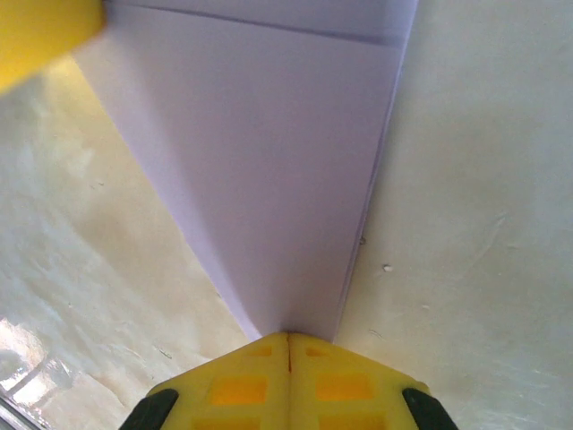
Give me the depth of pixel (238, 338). Approximately 10.2 cm
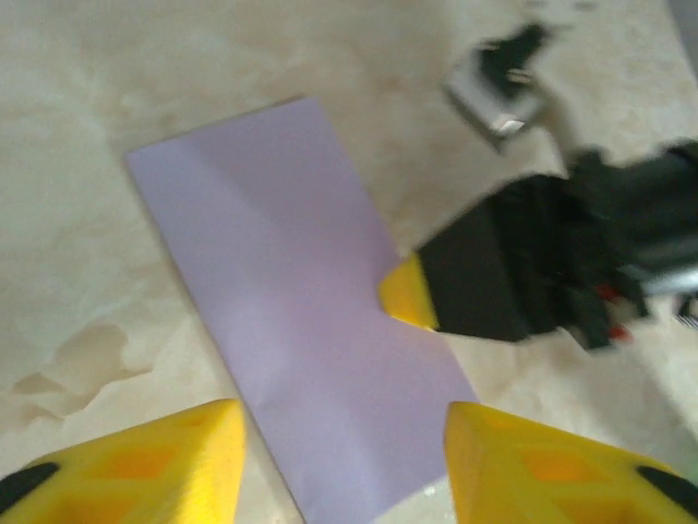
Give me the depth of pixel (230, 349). Approximately 19.1 cm
